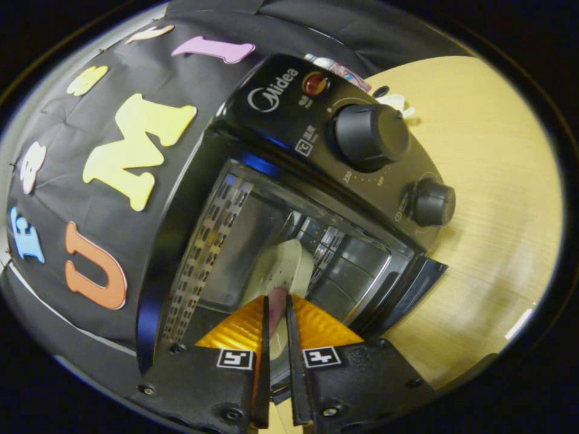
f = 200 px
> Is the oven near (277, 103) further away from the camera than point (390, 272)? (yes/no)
no
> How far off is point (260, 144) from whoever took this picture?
2.6 inches
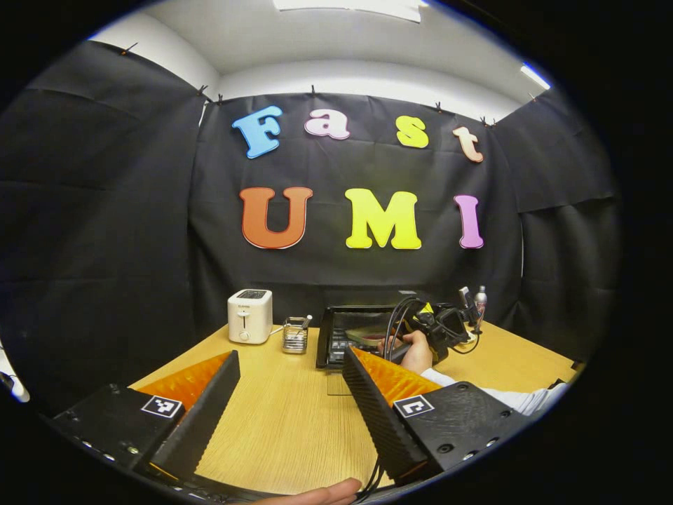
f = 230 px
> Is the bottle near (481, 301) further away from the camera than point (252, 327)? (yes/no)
yes
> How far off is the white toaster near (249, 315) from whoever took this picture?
22.1 inches
